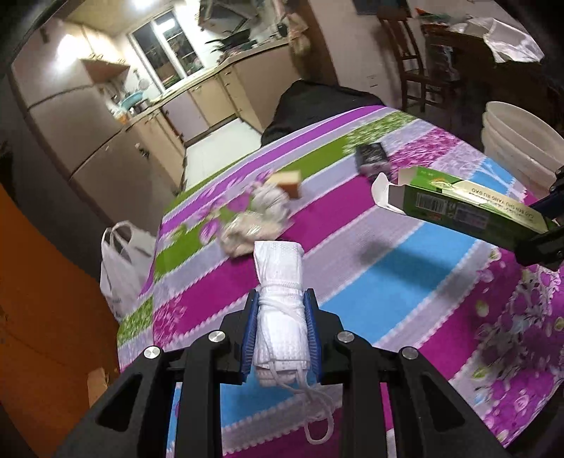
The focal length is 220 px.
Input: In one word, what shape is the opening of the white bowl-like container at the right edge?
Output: Round
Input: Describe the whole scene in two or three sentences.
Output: A dark gripper holds a rolled white bundle tied with string above a table with a colourful striped and floral cover. Another dark gripper at the right holds a green and yellow box, and a few small items sit further back on the table. Behind it is a kitchen with cabinets, a counter, a window and a wooden chair.
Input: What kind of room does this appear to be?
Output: It appears to be a kitchen.
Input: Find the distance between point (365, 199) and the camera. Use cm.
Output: approximately 25.1 centimeters
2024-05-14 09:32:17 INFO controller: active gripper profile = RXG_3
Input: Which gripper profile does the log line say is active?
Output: The active gripper profile is RXG_3.
